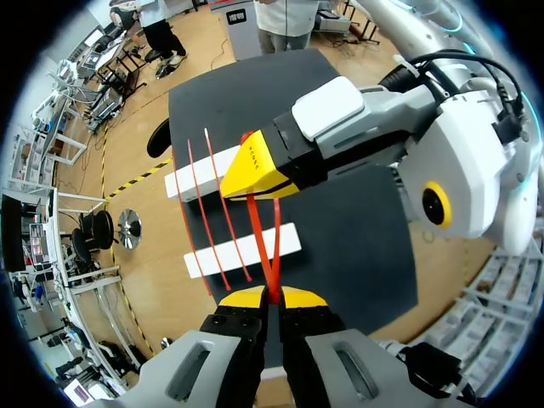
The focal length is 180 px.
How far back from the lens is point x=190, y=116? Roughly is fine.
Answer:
Roughly 54 cm.
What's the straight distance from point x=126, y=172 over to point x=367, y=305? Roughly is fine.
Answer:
Roughly 212 cm.
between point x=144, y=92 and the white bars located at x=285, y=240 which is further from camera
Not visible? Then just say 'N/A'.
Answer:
Point x=144, y=92.
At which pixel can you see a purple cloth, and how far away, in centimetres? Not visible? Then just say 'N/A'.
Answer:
N/A
